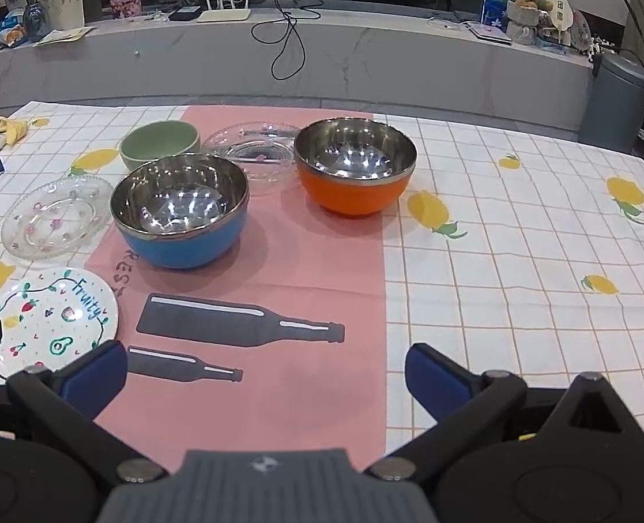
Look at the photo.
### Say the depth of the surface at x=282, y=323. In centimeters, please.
It's roughly 35.4 centimeters from the lens.

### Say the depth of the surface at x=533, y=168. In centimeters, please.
It's roughly 54.8 centimeters from the lens.

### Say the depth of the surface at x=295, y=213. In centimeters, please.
It's roughly 45.3 centimeters from the lens.

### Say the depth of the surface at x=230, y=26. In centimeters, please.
It's roughly 134.1 centimeters from the lens.

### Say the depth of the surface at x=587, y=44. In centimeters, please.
It's roughly 137.5 centimeters from the lens.

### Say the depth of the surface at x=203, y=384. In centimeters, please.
It's roughly 30.8 centimeters from the lens.

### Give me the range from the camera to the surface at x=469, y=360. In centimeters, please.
Roughly 33.5 centimeters.

